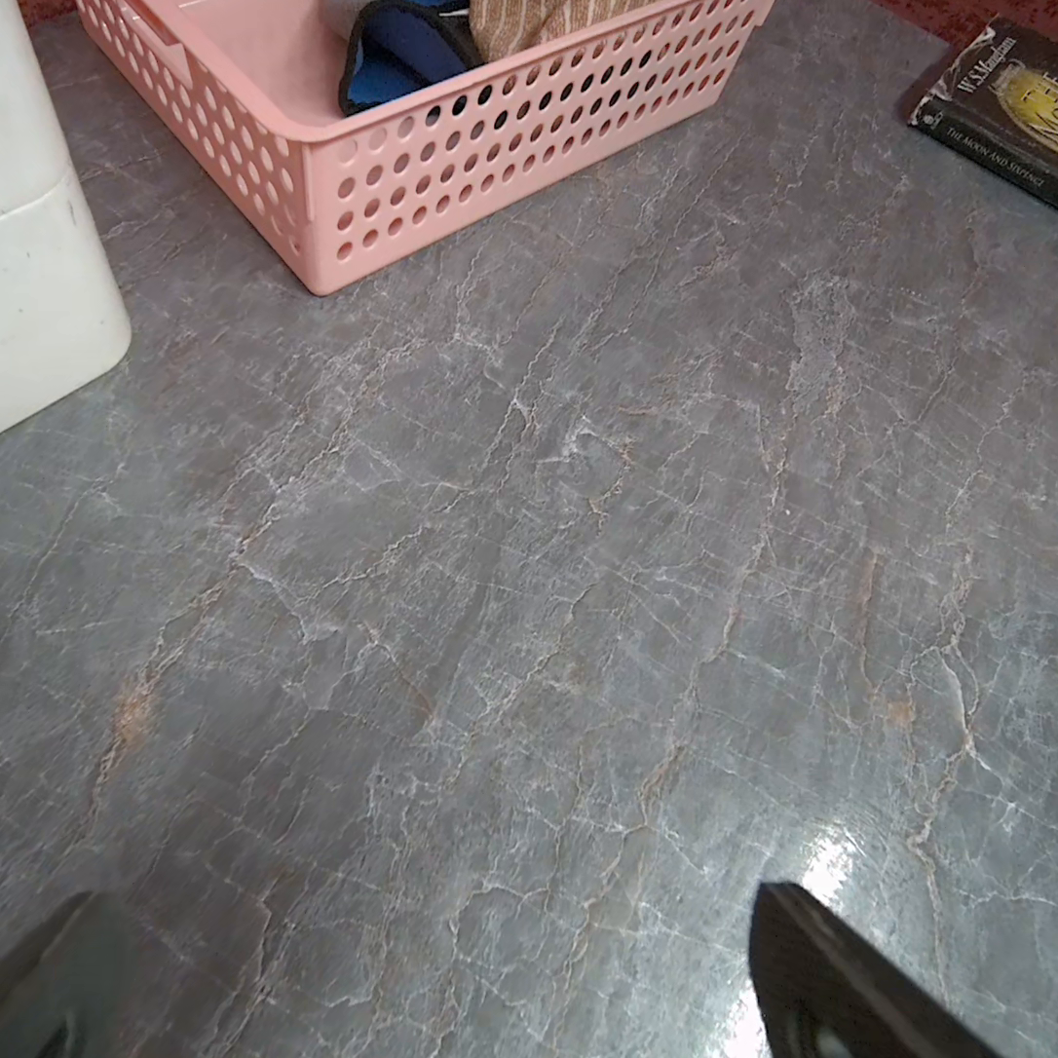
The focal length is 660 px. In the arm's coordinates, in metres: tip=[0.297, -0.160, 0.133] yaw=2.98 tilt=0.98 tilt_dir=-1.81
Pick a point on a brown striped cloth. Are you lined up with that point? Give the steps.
Brown striped cloth: at (532, 5)
Going straight down, the gripper lands at: (395, 927)
Error right in the picture ≈ 0.064 m
Error up in the picture ≈ 0.435 m
Picture right, in the arm's axes = (cos(yaw), sin(yaw)) = (cos(2.98), sin(2.98)) = (-0.987, 0.161)
Picture up, in the arm's axes = (-sin(yaw), cos(yaw)) = (-0.161, -0.987)
Move = error right × picture right + error up × picture up = 0.064 × (-0.987, 0.161) + 0.435 × (-0.161, -0.987) = (-0.133, -0.419) m
Goal = tip + move = (0.297, -0.160) + (-0.133, -0.419) = (0.164, -0.579) m
Distance to move = √((-0.133)² + (-0.419)²) = 0.440 m
Lined up (within 0.02 m)? 0.440 ≥ 0.02, so no
